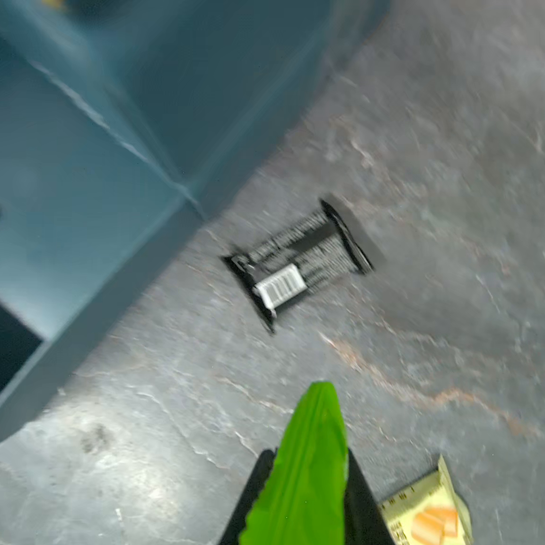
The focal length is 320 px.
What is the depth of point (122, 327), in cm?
19.3
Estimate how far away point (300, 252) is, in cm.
19.3
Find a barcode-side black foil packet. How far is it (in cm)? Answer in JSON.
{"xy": [321, 249], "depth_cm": 19.5}
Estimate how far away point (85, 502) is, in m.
0.188
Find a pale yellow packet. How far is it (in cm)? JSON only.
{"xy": [426, 513], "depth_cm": 20.4}
